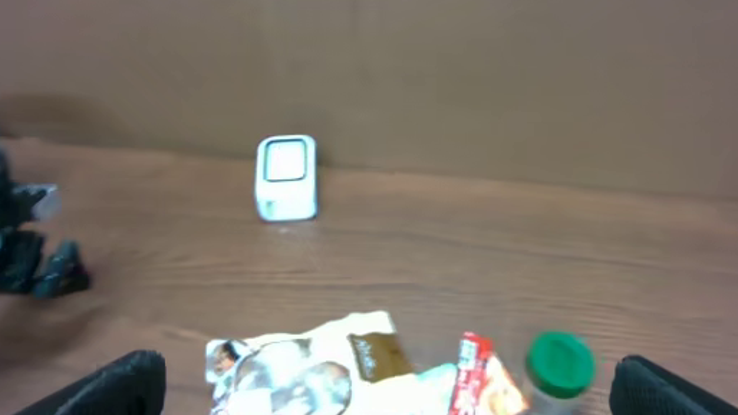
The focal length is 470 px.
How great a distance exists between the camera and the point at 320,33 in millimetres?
712

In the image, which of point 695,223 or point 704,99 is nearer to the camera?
point 704,99

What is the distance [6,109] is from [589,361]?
1.173m

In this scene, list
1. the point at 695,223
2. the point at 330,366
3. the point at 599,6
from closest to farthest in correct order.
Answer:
1. the point at 330,366
2. the point at 599,6
3. the point at 695,223

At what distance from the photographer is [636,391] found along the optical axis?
0.084m

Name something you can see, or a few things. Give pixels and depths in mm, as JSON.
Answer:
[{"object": "snack bag", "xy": [296, 381], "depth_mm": 530}]

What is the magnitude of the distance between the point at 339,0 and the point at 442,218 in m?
0.363

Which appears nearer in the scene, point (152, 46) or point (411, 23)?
point (411, 23)

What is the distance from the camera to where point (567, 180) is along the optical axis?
30.64 inches

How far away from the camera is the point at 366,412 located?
49.6 centimetres

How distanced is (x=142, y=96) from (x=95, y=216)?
238mm

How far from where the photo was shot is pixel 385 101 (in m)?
0.762

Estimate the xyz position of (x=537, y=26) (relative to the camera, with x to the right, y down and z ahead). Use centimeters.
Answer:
(23.2, -24.9, 62.7)

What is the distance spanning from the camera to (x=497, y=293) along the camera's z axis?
2.061ft

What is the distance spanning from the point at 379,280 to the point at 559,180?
0.366 meters

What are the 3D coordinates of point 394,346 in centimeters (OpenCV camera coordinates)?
(3.1, 16.7, 55.7)

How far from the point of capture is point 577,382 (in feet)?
1.408

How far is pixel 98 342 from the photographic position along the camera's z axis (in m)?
0.612
